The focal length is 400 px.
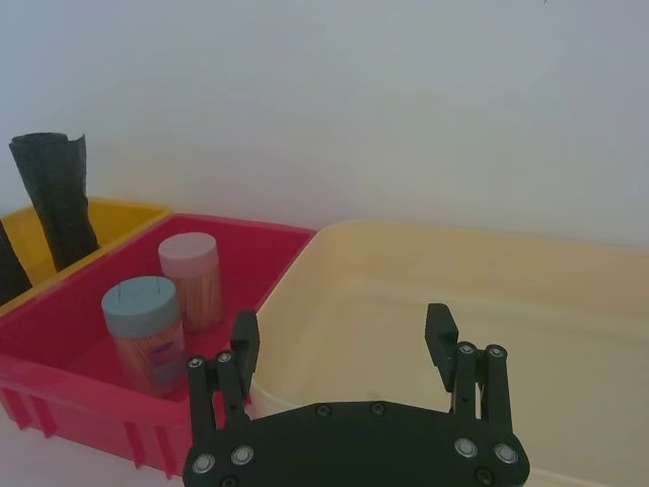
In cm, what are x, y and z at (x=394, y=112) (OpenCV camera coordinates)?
(6.3, -12.1, 36.7)

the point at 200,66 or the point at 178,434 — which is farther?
the point at 200,66

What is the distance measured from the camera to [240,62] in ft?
1.286

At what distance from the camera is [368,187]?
0.410 m

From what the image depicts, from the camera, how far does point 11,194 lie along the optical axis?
55.1 cm

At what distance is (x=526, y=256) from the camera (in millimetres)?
370

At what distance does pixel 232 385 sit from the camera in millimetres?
139

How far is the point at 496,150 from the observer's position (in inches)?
13.90

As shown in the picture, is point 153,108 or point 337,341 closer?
point 337,341

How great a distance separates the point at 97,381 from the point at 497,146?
0.353 m

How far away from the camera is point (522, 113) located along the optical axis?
332 millimetres

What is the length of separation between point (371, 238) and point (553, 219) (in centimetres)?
16.9

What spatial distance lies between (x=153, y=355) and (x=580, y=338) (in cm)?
36.0

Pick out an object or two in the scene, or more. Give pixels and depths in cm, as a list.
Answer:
- cream tub [342, 325]: 38.2 cm

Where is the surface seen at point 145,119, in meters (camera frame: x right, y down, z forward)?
(-0.209, -0.143, 0.458)

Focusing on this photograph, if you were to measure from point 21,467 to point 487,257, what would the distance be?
398 millimetres

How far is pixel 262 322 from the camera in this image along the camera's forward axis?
10.86 inches

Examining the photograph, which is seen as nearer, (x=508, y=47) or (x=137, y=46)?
(x=508, y=47)
